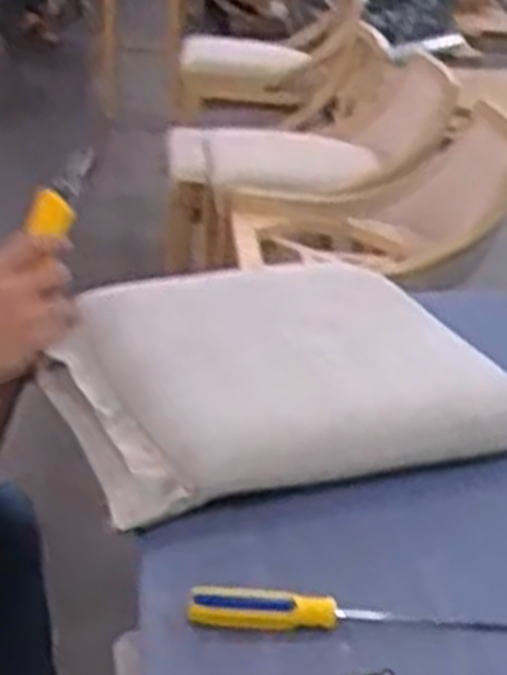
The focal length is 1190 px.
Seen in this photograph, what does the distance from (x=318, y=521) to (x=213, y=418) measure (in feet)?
0.680

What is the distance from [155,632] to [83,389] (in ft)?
1.051

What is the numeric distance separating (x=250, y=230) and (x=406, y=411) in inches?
60.04

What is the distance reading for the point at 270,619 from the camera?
0.946m

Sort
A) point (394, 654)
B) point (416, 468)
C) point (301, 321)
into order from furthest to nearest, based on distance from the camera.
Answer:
point (301, 321), point (416, 468), point (394, 654)

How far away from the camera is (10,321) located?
1.123m

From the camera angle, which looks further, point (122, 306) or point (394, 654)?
point (122, 306)

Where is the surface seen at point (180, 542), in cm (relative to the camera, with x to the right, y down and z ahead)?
(-6.7, 18.8, 108.8)

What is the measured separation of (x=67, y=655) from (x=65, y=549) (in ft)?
0.727

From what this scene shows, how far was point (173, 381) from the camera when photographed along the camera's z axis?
130.2cm

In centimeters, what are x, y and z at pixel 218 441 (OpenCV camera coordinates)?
(-3.5, 10.6, 122.3)

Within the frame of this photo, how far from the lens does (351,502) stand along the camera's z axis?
112.9cm

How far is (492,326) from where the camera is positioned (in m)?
1.543

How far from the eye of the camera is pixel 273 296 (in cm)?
140.9

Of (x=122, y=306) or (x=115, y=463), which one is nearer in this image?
(x=115, y=463)

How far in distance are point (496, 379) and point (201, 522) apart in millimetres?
389

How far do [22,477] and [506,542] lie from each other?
0.876 meters

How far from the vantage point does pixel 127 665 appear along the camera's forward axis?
113.7 cm

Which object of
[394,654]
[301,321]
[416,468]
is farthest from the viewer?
[301,321]

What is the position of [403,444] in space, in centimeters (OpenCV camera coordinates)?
(15.6, 11.1, 123.5)

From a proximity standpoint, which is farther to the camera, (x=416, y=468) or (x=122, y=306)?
(x=122, y=306)

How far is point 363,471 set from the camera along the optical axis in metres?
1.226

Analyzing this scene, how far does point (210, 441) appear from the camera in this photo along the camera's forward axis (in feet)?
3.975
